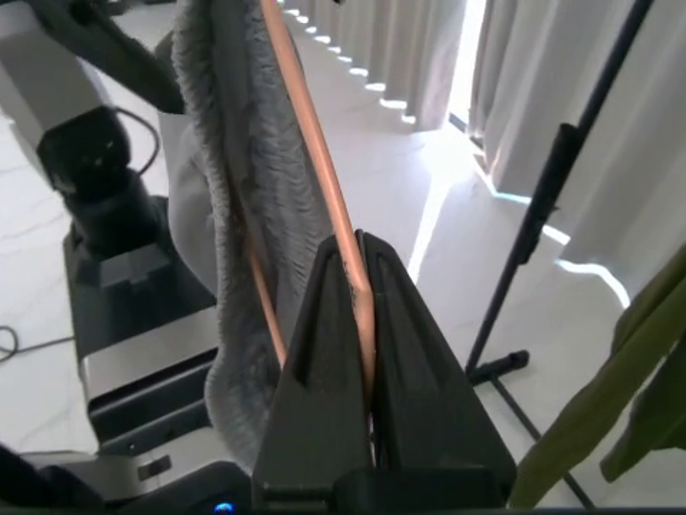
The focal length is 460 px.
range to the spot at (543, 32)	58.0 inches
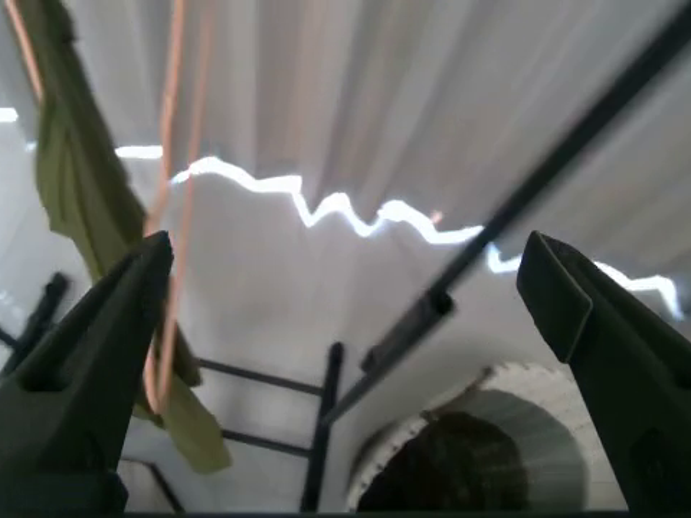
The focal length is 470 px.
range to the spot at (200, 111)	46.4 inches
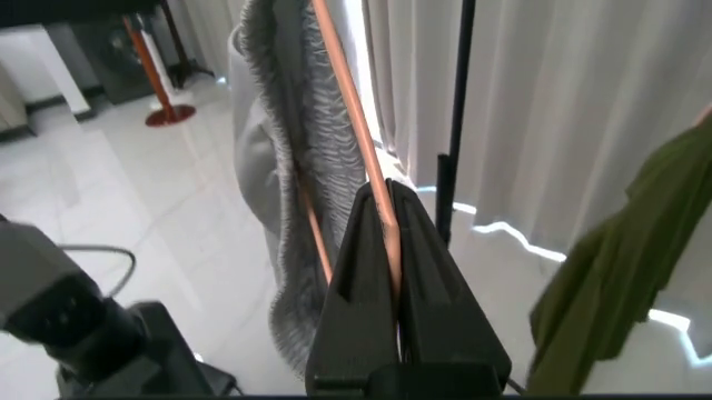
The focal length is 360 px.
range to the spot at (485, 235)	63.6 inches
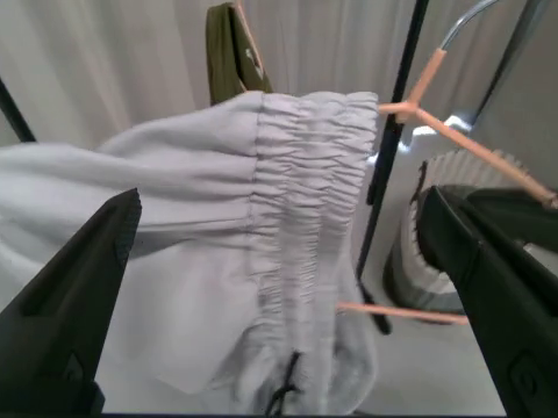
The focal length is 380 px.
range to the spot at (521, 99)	62.9 inches
